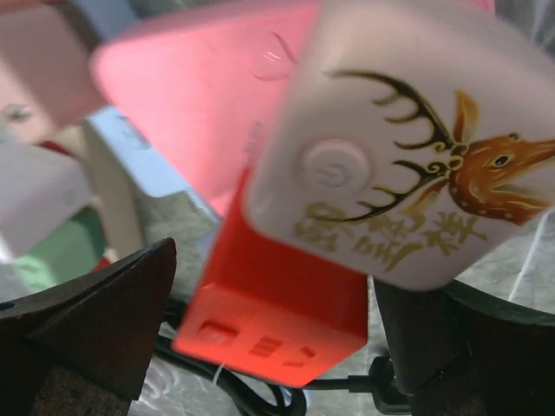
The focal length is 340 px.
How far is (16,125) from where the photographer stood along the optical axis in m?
0.124

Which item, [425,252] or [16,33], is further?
[16,33]

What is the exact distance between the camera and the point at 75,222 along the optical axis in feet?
0.686

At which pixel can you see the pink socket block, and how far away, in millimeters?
[191, 95], 125 millimeters

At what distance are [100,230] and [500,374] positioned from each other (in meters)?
0.230

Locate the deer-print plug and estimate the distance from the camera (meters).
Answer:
[408,173], 0.066 meters

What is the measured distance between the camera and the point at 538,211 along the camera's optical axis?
0.067 meters

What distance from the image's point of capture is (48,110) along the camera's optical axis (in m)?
0.122

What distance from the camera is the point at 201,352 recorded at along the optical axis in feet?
0.422

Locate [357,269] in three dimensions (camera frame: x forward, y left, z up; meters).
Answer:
(0.087, -0.019, -0.016)

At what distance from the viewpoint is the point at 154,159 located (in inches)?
7.07

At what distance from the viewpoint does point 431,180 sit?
6.6cm

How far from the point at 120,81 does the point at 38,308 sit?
88 mm

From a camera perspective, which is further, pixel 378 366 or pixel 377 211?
pixel 378 366

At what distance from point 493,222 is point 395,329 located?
0.062 m

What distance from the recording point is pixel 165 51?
0.381 ft

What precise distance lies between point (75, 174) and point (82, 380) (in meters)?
0.142

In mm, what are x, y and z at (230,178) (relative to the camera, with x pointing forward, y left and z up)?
(147, 23, 12)

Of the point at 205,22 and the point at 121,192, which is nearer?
the point at 205,22
